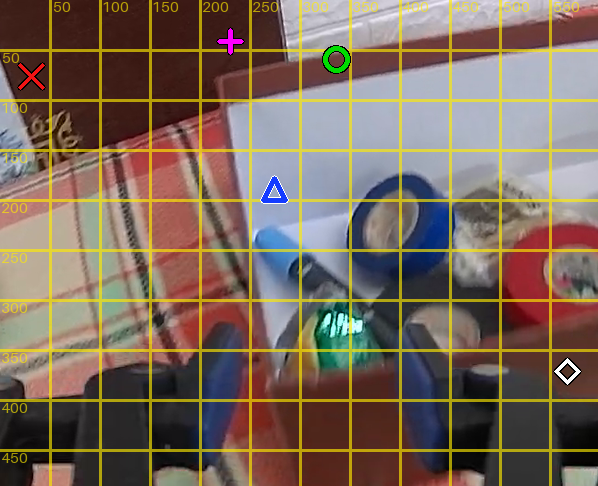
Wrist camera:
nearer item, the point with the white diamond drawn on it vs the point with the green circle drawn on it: the point with the white diamond drawn on it
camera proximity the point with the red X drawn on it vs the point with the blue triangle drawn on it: the point with the blue triangle drawn on it
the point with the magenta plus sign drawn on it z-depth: 48.5 centimeters
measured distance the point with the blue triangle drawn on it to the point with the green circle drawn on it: 8.3 centimeters
